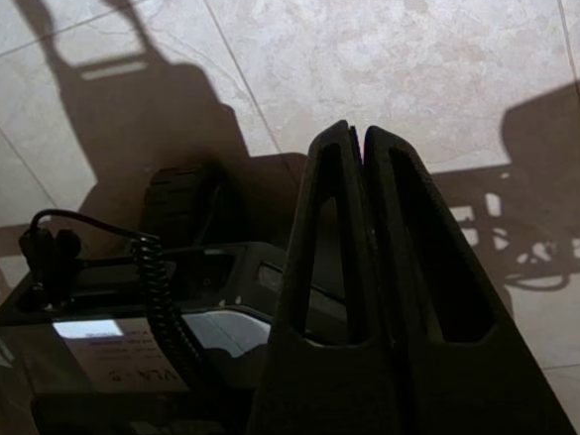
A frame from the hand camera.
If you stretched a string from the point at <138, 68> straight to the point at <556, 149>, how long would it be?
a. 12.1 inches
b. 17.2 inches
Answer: b
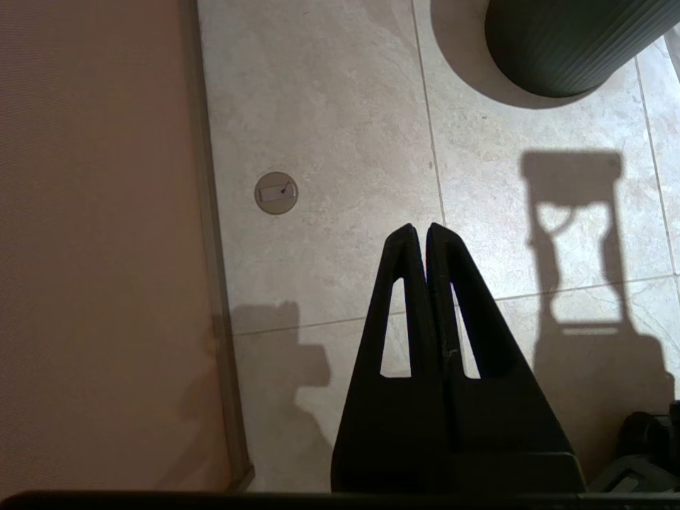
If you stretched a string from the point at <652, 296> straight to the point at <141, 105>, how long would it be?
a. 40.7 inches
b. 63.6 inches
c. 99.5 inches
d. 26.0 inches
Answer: d
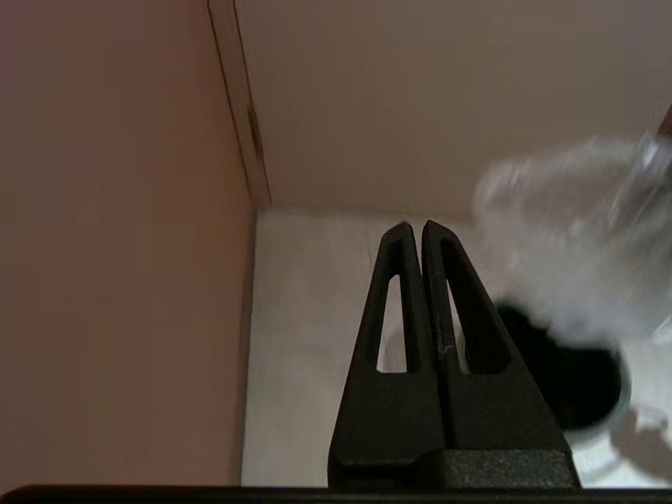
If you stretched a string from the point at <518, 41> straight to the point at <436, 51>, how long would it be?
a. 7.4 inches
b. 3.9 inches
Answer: a
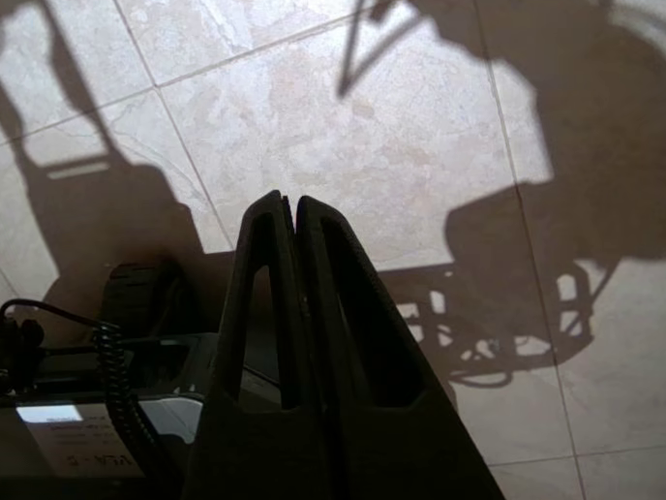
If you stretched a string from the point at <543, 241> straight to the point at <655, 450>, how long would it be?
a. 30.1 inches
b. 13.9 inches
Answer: b
